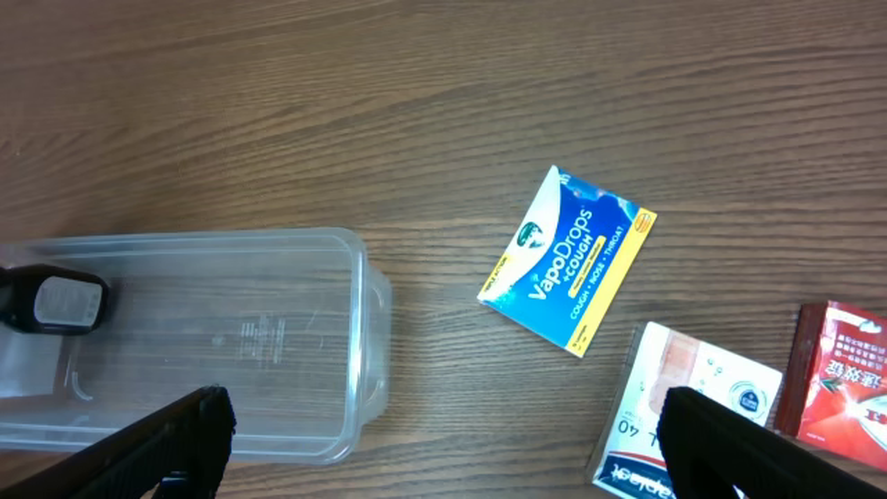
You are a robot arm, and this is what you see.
Q1. How far do the fingertips need to slide left or right to match up with the container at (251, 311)? Round it.
A1. Left 16 cm.

Q2. Along the approach direction, how far is the red box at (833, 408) past the fingertips? Round it.
A2. Approximately 13 cm.

Q3. How should I move, left or right, to get my gripper in line with the red box?
A3. Right.

